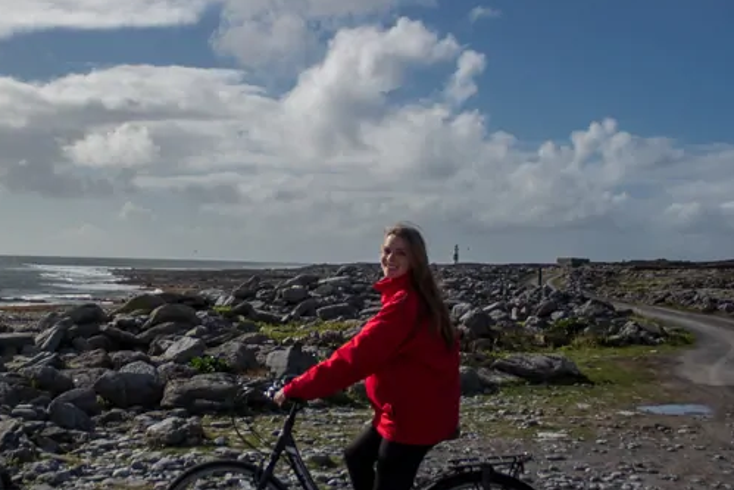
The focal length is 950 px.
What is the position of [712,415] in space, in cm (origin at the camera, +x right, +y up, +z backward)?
(637, -321, -1884)

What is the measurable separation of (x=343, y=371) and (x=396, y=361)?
433 millimetres

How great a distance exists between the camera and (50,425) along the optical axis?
48.3 feet

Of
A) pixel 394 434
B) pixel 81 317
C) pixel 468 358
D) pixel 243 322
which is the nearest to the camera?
pixel 394 434

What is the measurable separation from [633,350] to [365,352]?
76.4 feet

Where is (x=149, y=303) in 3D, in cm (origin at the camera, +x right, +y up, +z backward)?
(-830, -227, -3558)

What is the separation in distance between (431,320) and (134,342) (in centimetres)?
2156

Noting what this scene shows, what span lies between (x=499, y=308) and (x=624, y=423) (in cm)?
2246

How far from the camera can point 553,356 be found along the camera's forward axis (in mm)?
23245

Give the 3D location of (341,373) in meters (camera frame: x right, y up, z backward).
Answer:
(-0.20, -0.98, -7.30)

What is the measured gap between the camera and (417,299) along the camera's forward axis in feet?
24.3

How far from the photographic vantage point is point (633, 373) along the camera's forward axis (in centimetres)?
2422

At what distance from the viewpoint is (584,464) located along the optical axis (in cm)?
1391

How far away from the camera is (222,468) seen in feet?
26.2

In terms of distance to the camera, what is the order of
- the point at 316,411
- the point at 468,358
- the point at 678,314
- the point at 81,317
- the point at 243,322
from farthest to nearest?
the point at 678,314
the point at 243,322
the point at 81,317
the point at 468,358
the point at 316,411

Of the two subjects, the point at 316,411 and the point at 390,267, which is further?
the point at 316,411

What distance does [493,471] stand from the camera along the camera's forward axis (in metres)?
7.90

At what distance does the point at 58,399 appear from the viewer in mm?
16240

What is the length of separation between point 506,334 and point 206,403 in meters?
15.3

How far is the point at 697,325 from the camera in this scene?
3998 centimetres

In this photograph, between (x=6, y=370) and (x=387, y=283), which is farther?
(x=6, y=370)

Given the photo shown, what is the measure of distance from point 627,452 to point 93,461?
312 inches

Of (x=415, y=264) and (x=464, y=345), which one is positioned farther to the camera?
(x=464, y=345)
